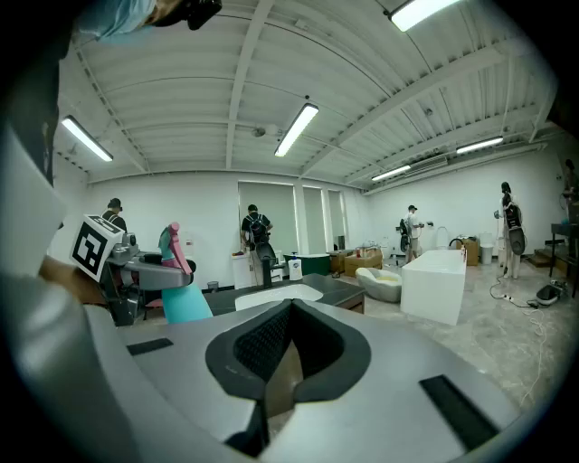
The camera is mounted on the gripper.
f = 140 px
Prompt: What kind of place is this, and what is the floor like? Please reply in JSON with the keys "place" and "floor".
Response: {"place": "a large indoor room like a workshop or lab", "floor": "grey, with a mottled look"}

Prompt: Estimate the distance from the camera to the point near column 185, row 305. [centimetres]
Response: about 16 centimetres

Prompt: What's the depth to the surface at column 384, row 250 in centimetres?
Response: about 417 centimetres

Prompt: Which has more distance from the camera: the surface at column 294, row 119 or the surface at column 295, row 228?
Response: the surface at column 295, row 228

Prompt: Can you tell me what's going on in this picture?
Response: A wide fisheye view from a gripper shows a bright white workshop-like room where several people stand working around tables, boxes and equipment.

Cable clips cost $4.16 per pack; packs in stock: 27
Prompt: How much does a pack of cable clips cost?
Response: $4.16 per pack

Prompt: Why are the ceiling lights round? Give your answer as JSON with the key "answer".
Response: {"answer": "The ceiling lights aren't round; they are long, straight strip lights."}

